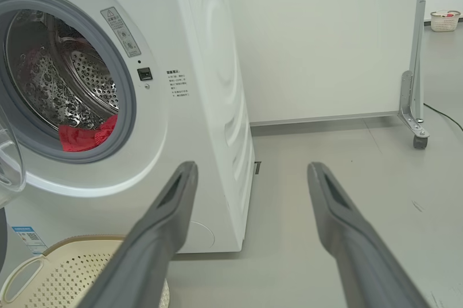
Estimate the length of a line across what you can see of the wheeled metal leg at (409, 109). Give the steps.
Actual size: about 24.3 cm
Opposite edges: (401, 78), (420, 148)
Apparent size = sqrt((420 - 401)^2 + (148 - 78)^2) = 73 px
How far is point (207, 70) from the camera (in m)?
0.492
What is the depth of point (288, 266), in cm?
59.9
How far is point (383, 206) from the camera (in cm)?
70.6
